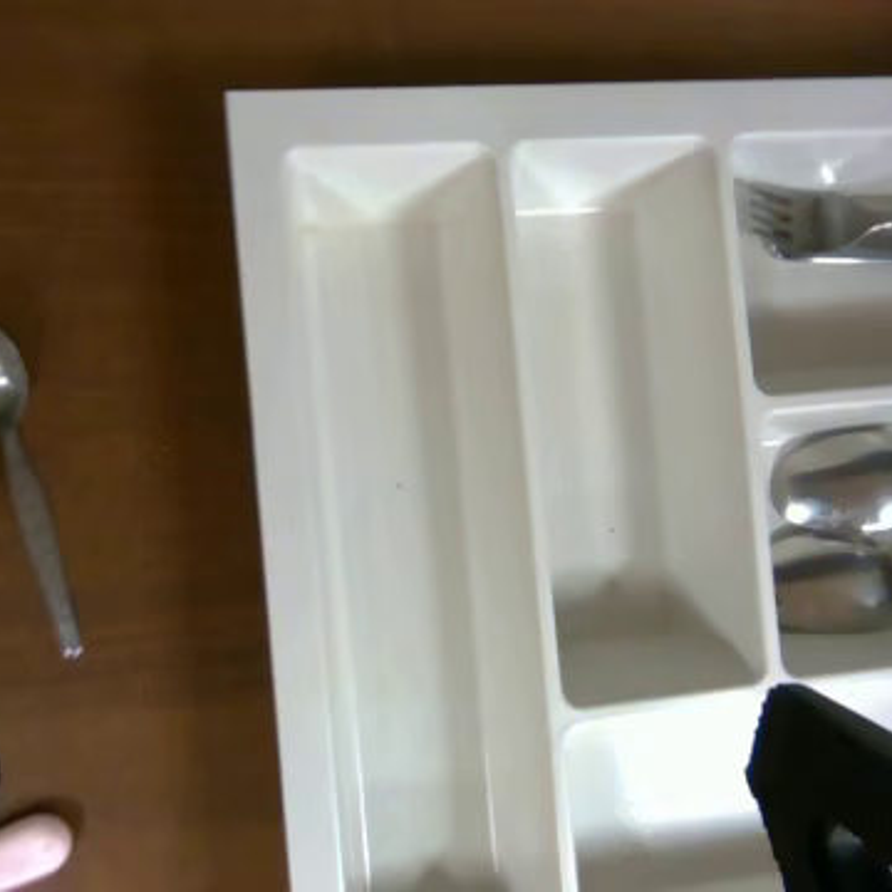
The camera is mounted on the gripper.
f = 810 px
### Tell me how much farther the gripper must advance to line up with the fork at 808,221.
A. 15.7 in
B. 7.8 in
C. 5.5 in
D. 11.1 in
D.

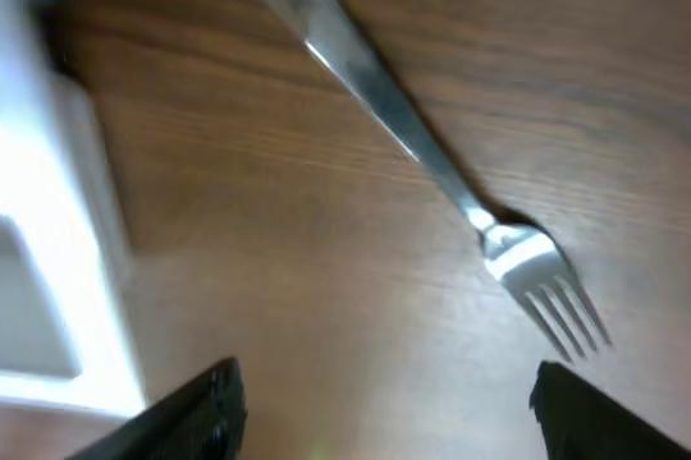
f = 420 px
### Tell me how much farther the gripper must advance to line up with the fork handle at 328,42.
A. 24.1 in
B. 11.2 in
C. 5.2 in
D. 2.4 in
D.

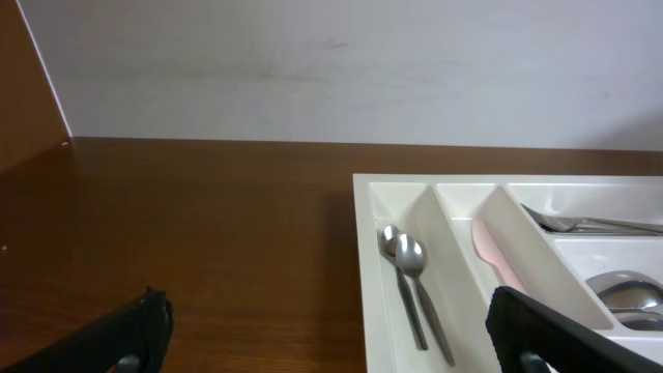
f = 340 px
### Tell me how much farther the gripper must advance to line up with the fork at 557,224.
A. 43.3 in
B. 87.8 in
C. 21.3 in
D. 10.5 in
D.

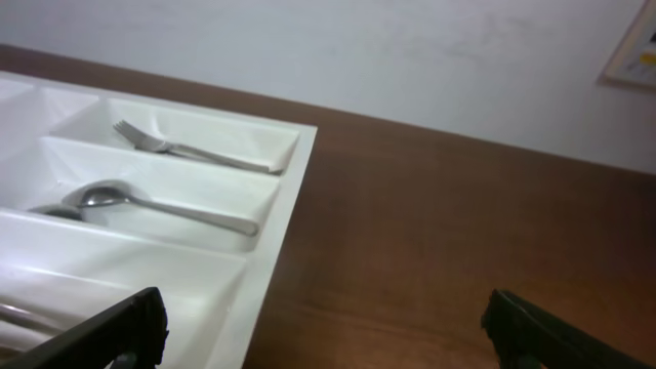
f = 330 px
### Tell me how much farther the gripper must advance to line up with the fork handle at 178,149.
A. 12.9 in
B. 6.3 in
A.

